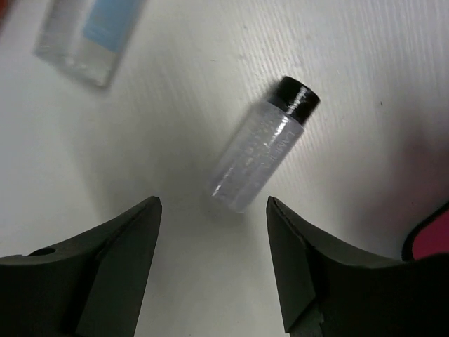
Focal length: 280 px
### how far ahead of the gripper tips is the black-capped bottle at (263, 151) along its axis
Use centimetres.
4.3 centimetres.

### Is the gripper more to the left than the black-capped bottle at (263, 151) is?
Yes.

